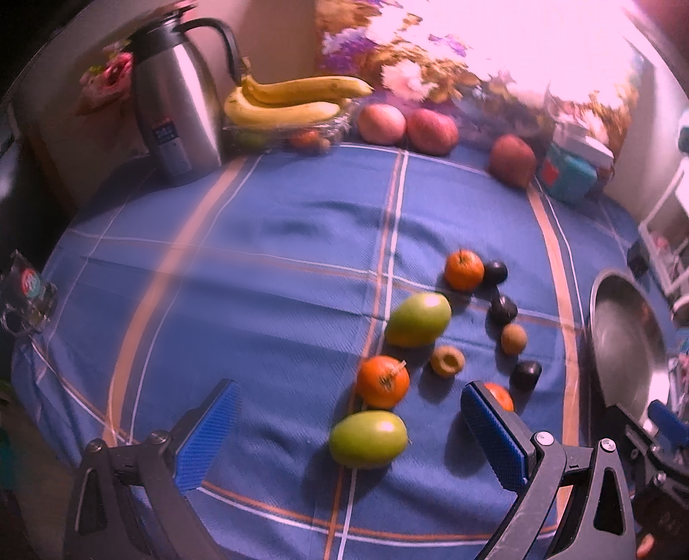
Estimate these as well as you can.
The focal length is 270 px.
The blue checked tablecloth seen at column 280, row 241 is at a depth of 256 millimeters.
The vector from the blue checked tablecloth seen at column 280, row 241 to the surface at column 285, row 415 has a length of 165 millimeters.
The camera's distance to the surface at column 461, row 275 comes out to 215 millimeters.
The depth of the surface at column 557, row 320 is 218 millimeters.
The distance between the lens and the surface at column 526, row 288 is 234 millimeters.
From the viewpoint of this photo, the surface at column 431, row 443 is 173 millimeters away.
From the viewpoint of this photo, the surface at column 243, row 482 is 155 millimeters away.
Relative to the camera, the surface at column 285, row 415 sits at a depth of 182 millimeters.
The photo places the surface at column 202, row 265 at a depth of 243 millimeters.
